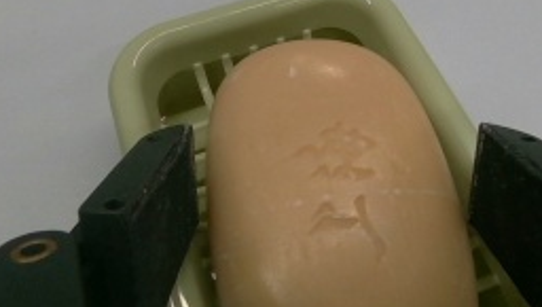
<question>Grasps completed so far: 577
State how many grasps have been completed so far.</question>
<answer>577 grasps</answer>
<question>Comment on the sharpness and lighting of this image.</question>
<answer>The image is slightly soft and low in resolution, with fairly dim, even lighting.</answer>
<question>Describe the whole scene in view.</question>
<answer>A peach-coloured bar of soap with worn embossed characters rests in a pale green slotted dish on a plain light grey surface. Dark gripper fingers sit on either side of it at the left and right of the image.</answer>
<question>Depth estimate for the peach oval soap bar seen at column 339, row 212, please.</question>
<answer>7.6 cm</answer>
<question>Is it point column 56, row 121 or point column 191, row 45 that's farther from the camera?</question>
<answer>point column 56, row 121</answer>
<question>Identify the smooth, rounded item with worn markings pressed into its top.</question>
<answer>It is a bar of soap.</answer>
